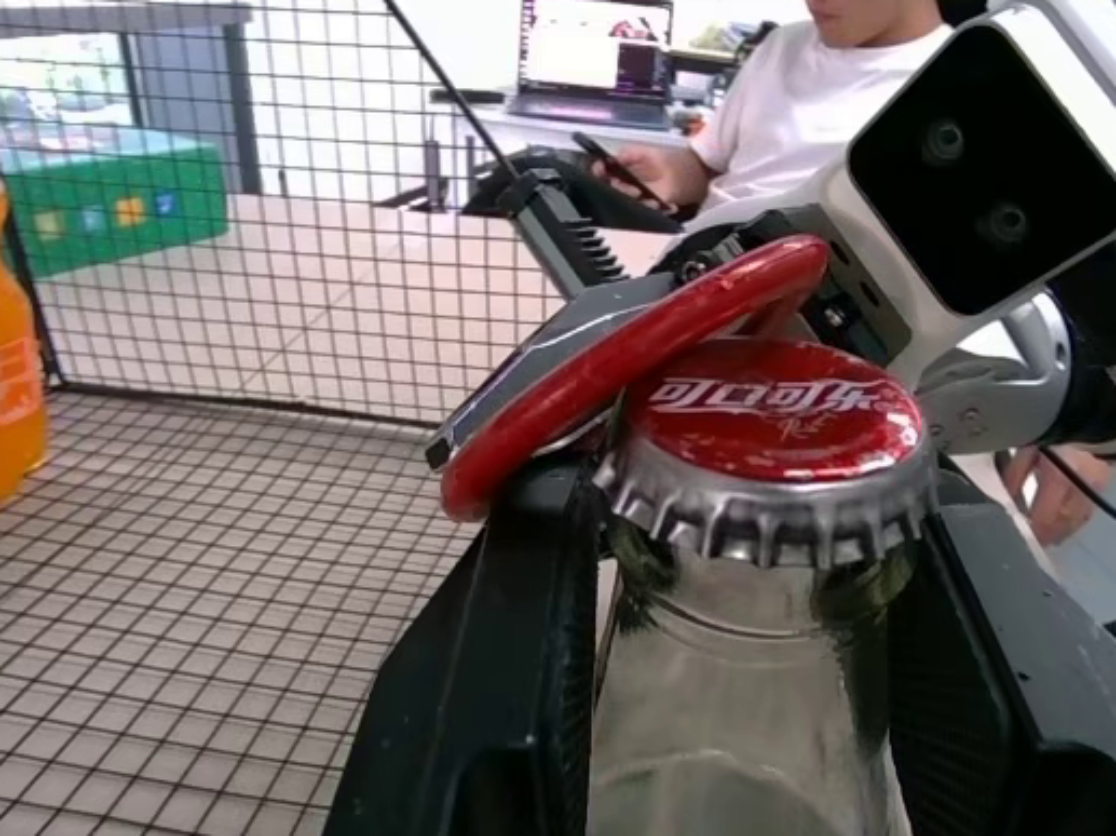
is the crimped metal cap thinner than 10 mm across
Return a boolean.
false
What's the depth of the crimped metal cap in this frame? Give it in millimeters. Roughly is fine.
67
